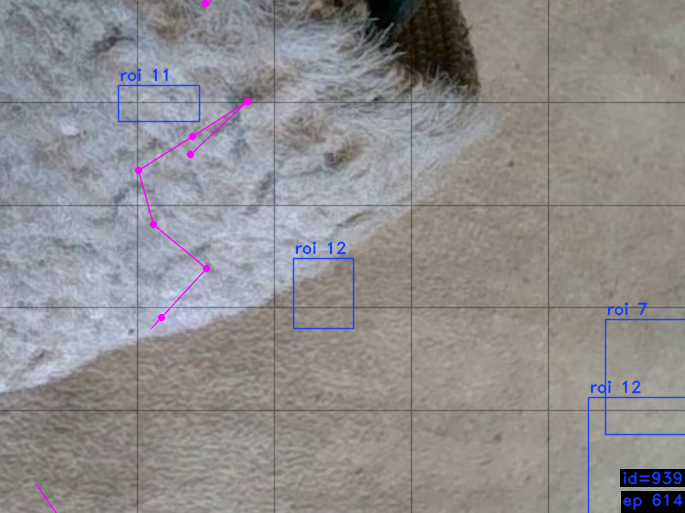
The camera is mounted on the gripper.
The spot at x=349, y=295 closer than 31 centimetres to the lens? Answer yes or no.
no

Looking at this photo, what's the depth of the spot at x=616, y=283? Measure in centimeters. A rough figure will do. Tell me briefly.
71 centimetres.

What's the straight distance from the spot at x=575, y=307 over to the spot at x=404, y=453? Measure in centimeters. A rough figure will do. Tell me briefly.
Just about 17 centimetres.

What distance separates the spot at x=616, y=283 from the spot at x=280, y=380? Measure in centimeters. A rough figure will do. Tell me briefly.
30 centimetres or so.

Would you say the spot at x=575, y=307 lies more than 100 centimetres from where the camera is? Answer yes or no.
no

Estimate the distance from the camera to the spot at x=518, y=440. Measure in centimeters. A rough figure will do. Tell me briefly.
Looks like 70 centimetres.

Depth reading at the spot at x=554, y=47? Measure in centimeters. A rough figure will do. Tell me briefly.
Roughly 58 centimetres.

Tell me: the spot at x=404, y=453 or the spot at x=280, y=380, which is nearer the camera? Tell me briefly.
The spot at x=280, y=380, I think.

